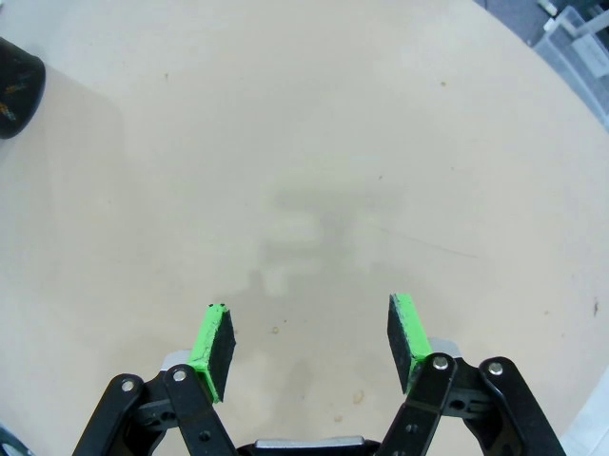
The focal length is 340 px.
Operator: Distance of point x=232, y=311 from the lens?
A. 0.92m
B. 0.10m
C. 0.22m
D. 0.45m
Robot: C
Operator: what depth is point x=177, y=179 at
A. 0.43m
B. 0.21m
C. 0.30m
D. 0.15m
Robot: B
Operator: Q: distance between point x=177, y=179 and point x=73, y=141?
A. 0.10m
B. 0.18m
C. 0.05m
Robot: A
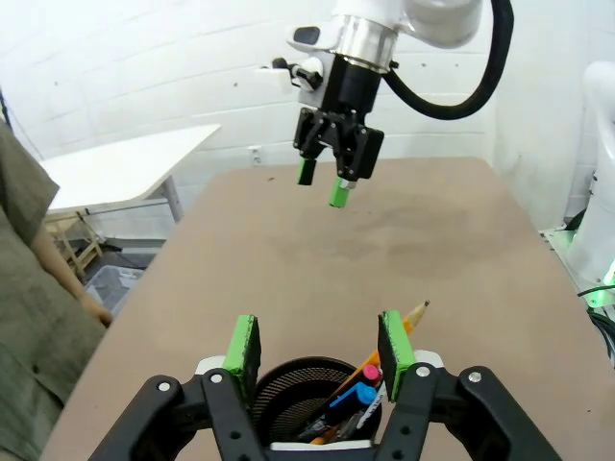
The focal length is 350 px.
Operator: Distance of point x=90, y=94 from the lens?
A. 0.83m
B. 1.47m
C. 2.59m
D. 4.55m
Robot: B
Operator: what depth is point x=159, y=326 at
A. 0.37m
B. 0.18m
Robot: A
Operator: Q: distance between point x=90, y=94 and point x=156, y=130?
A. 0.04m
B. 0.45m
C. 0.09m
D. 0.21m
Robot: B
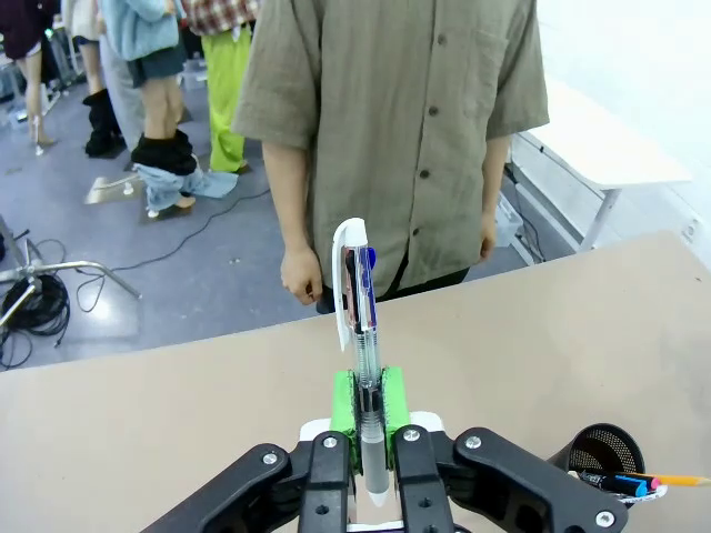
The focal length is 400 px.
Operator: Distance of point x=561, y=63 from the lens?
A. 1.54m
B. 2.80m
C. 0.85m
D. 5.08m
Robot: A
Operator: what depth is point x=80, y=308 at
A. 1.25m
B. 2.02m
Robot: A
Operator: Q: distance between point x=80, y=308 and point x=561, y=63?
A. 4.25m
B. 2.30m
C. 1.25m
Robot: B
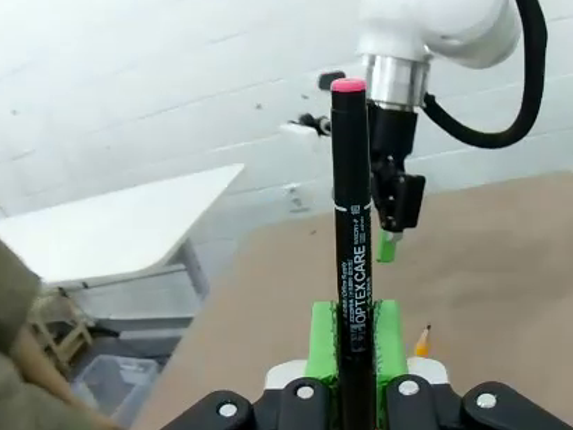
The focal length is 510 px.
Operator: Distance of point x=187, y=179 from the lens?
A. 0.27m
B. 0.58m
C. 0.12m
D. 1.25m
Robot: D
Operator: what depth is point x=127, y=2 at
A. 0.50m
B. 1.60m
C. 0.90m
Robot: B
Operator: Q: distance between point x=187, y=179 and point x=163, y=239?
A. 0.70m
B. 0.34m
C. 1.43m
D. 0.17m
Robot: B
